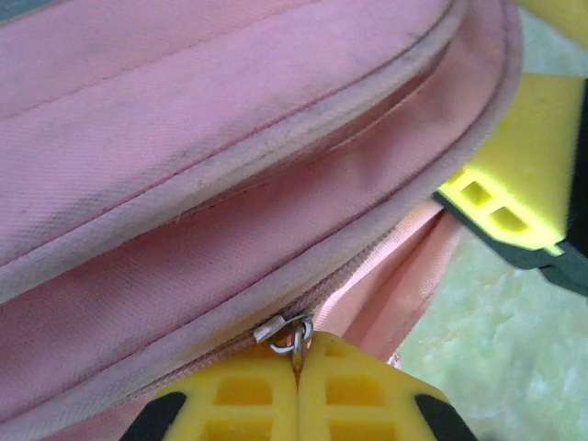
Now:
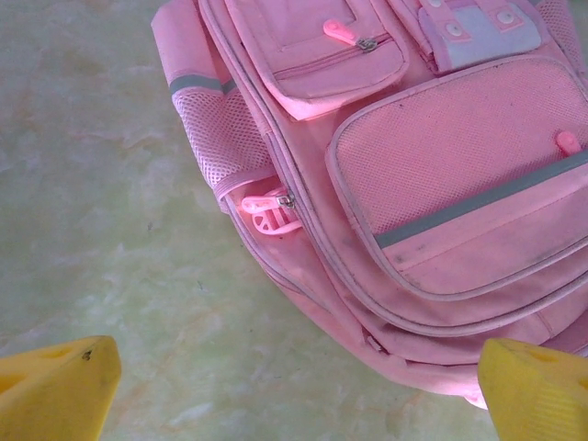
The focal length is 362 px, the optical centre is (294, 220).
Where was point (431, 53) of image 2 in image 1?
out of view
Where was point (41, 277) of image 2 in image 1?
out of view
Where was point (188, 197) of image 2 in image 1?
out of view
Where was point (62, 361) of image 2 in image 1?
on the gripper
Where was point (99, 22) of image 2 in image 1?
out of view
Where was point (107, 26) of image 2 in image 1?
out of view
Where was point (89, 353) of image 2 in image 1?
on the gripper
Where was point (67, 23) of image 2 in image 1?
out of view
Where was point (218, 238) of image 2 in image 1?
out of view
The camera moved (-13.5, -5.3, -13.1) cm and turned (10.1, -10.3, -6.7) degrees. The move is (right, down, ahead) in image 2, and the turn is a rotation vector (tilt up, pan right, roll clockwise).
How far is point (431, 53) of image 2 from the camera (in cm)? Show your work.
Match in image 1: out of view, so can't triangulate
Depth by eye ≈ 27.0 cm
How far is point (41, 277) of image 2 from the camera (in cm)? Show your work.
Match in image 1: out of view, so can't triangulate
Depth by eye ≈ 25.6 cm
